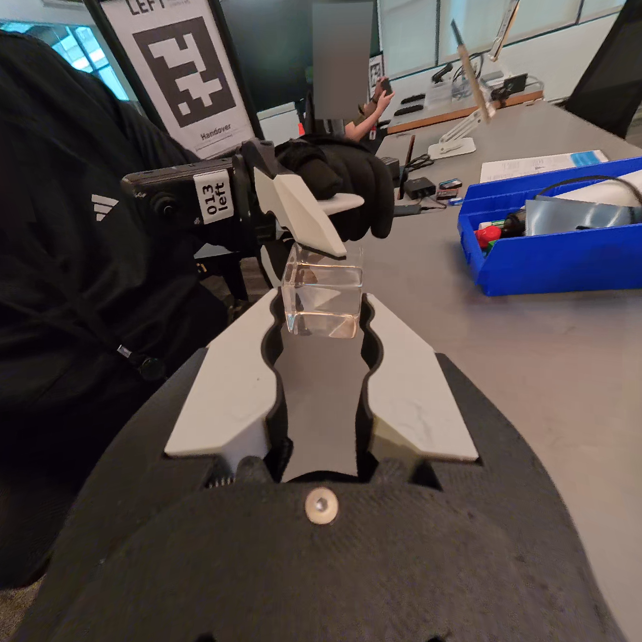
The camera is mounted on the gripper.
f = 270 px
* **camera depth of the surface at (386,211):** 21 cm
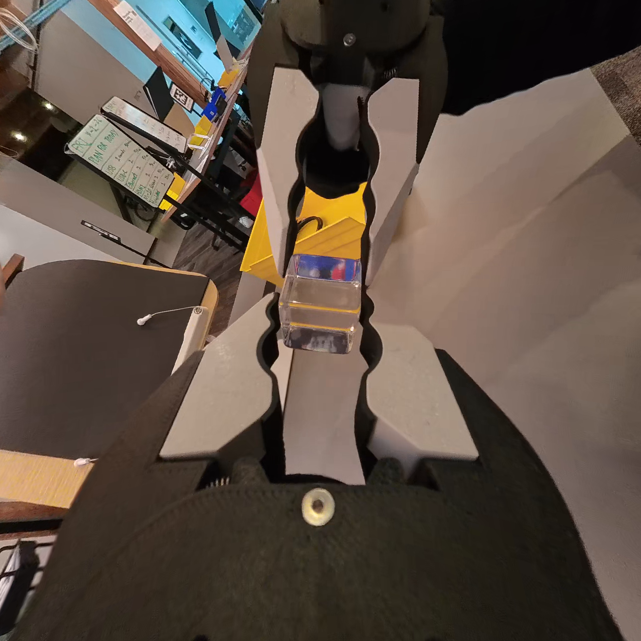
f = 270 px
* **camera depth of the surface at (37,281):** 46 cm
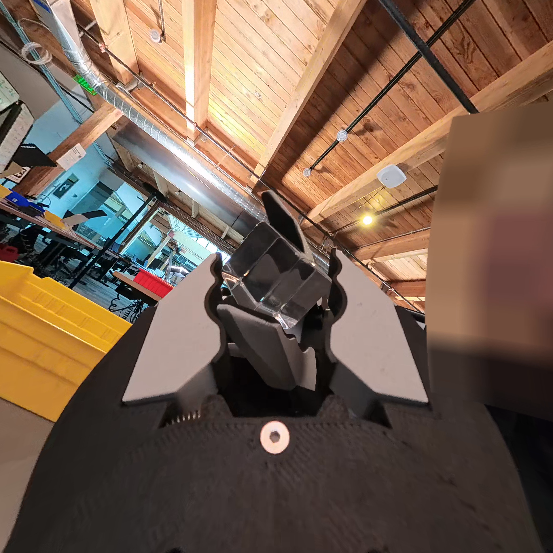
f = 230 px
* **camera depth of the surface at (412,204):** 320 cm
